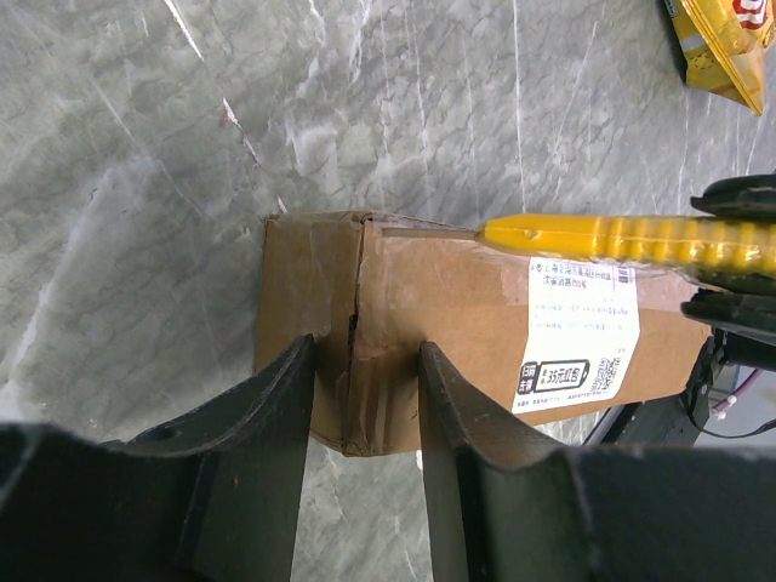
Q1. Quick one: fingertip distance to the chip bag at column 723, row 51?
(A) 7.0 inches
(B) 14.7 inches
(C) 1.6 inches
(D) 3.3 inches
A1. B

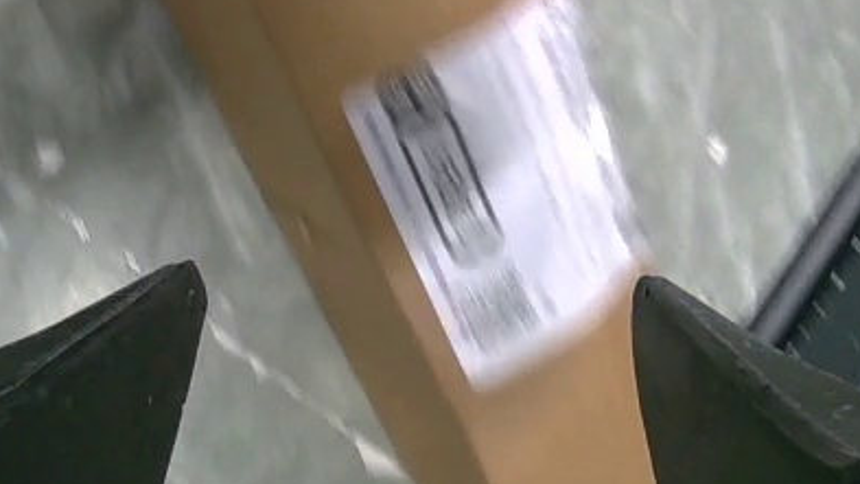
Q2. Quick one: fingertip distance to the white label at column 486, row 143?
(A) 1.1 inches
(B) 1.9 inches
A2. B

